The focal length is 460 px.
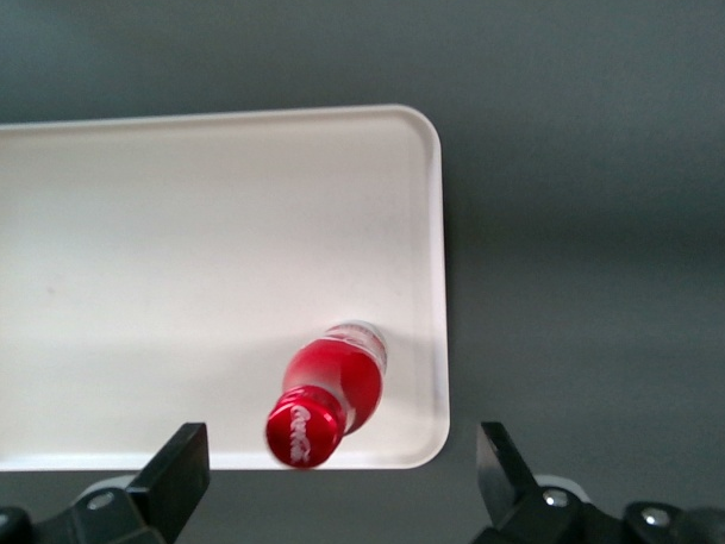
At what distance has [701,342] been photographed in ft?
1.107

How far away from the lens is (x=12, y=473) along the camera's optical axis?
0.357 m

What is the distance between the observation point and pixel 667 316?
13.36 inches

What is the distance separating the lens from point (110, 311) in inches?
14.13

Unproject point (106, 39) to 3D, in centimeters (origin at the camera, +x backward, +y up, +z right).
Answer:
(-36.9, 18.7, -20.6)

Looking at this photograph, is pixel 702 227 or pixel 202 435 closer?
pixel 202 435

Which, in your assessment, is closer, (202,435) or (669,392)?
(202,435)

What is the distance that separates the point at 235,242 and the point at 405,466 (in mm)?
213

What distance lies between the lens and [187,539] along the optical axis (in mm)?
350

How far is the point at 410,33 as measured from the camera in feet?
1.172

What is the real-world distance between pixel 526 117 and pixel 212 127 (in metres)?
0.245

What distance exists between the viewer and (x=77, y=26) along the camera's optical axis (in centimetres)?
37.0

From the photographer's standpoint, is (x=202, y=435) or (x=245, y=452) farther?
(x=245, y=452)

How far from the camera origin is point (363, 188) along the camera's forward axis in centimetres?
35.3

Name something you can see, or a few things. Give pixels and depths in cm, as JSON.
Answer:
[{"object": "pale tray", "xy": [160, 248], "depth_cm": 35.9}, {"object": "coke bottle", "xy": [330, 394], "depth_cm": 19.8}]

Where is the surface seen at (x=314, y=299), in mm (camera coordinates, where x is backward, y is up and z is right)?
(-352, -21, -36)

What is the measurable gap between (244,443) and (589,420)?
26.1 cm

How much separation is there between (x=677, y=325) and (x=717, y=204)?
97 mm
